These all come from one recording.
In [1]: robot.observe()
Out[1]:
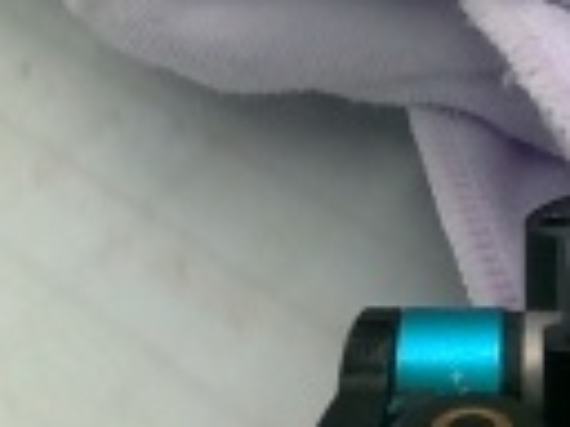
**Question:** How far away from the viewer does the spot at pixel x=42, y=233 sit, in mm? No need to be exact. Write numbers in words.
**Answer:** One hundred ninety-four millimetres

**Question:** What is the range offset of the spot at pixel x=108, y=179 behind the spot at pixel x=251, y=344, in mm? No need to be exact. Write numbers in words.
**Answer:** Twenty-seven millimetres

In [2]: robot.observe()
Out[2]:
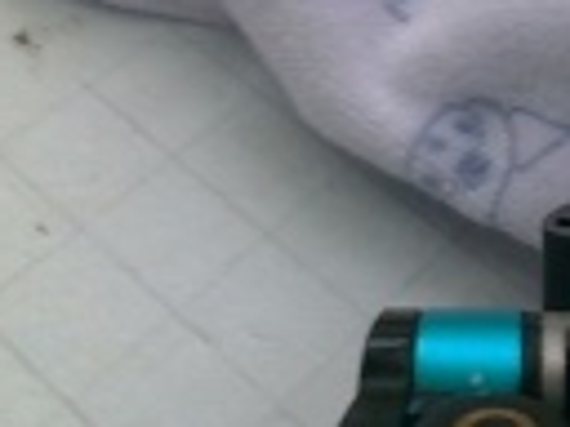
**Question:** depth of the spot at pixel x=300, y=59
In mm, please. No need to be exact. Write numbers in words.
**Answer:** One hundred sixty-two millimetres

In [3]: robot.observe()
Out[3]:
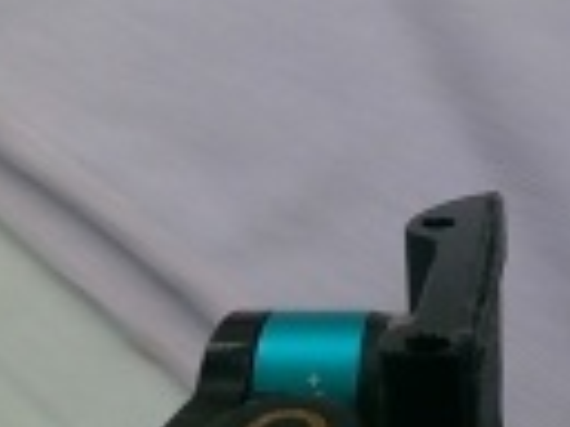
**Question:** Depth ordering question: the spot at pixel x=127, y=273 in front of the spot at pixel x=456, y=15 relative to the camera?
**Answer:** Yes

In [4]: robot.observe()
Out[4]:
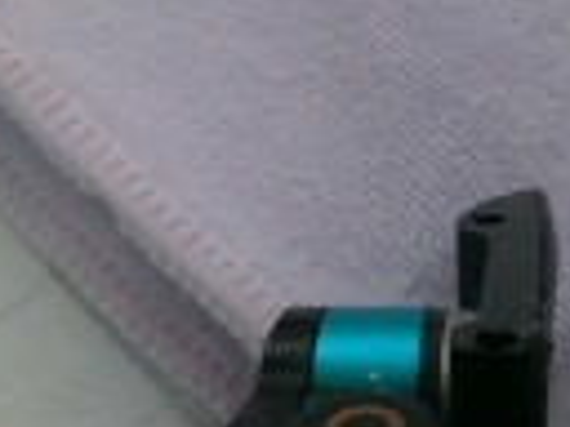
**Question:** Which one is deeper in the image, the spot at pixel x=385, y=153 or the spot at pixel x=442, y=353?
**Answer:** The spot at pixel x=385, y=153

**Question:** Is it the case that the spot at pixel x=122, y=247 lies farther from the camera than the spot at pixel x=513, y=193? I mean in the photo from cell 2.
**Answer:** Yes

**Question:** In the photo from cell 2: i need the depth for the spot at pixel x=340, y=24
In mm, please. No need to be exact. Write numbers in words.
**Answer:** One hundred fifty-nine millimetres

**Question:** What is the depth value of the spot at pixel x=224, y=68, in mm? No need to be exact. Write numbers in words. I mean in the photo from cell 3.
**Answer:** Two hundred twenty-three millimetres

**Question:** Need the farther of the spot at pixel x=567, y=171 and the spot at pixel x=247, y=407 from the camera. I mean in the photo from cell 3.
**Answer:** The spot at pixel x=567, y=171

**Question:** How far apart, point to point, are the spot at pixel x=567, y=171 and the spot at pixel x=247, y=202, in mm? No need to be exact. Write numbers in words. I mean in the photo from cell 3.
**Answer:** Sixty-five millimetres

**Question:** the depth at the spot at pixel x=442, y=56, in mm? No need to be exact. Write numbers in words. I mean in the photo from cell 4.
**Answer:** One hundred thirty-three millimetres

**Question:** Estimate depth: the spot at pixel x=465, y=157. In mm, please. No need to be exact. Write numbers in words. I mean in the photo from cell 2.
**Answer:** One hundred forty-nine millimetres

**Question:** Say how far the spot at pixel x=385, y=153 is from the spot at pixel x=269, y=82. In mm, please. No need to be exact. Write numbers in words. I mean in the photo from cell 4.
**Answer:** Twenty-three millimetres

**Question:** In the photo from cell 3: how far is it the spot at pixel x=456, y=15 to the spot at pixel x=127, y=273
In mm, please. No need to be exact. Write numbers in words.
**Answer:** Ninety-four millimetres

